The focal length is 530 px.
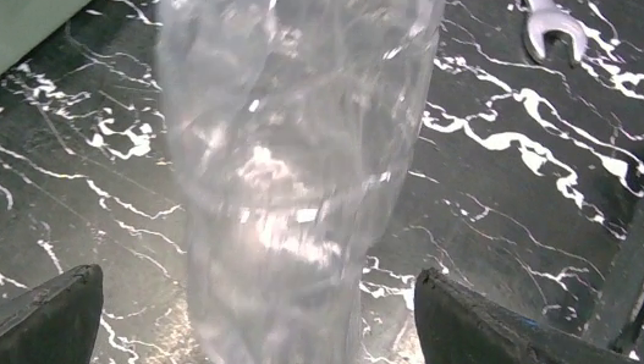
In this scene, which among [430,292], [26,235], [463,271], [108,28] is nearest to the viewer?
[430,292]

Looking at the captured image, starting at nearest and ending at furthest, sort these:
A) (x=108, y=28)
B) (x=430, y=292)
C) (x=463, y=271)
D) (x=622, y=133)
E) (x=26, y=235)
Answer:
(x=430, y=292), (x=26, y=235), (x=463, y=271), (x=108, y=28), (x=622, y=133)

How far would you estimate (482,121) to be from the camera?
406 millimetres

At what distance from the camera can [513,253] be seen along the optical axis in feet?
1.212

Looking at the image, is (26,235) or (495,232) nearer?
(26,235)

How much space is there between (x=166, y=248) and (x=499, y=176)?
237 mm

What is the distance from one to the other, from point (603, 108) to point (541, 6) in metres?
0.094

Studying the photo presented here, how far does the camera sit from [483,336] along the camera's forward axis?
0.104 metres

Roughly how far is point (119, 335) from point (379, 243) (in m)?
0.177

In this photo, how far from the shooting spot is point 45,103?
356 mm

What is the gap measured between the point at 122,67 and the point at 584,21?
36.8 cm

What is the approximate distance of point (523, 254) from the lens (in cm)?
37.0

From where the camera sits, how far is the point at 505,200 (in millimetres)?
384

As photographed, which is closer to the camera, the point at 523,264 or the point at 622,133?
the point at 523,264

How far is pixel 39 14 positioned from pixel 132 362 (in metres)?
0.238

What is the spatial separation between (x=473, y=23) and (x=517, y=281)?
0.676 feet

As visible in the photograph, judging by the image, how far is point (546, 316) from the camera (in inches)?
14.01

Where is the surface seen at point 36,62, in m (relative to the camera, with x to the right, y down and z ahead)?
(-0.207, -0.087, 0.366)

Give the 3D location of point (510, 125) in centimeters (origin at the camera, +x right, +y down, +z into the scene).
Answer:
(13.7, -4.1, 40.9)

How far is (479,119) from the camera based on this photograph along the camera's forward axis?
1.334 feet

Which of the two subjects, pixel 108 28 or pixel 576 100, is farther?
pixel 576 100

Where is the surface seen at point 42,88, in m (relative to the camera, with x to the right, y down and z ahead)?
(-0.199, -0.067, 0.360)

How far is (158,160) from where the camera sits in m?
0.353
